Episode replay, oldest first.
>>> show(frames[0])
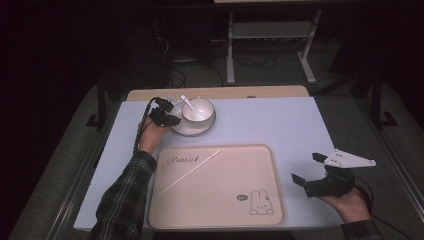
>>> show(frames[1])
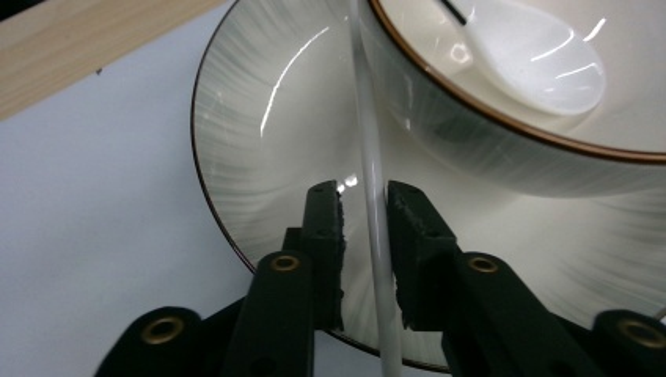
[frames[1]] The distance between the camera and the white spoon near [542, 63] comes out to 0.128 metres.
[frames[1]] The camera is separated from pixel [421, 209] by 0.082 metres.
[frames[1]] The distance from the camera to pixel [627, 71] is 0.120 metres.
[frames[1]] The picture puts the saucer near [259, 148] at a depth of 0.136 metres.
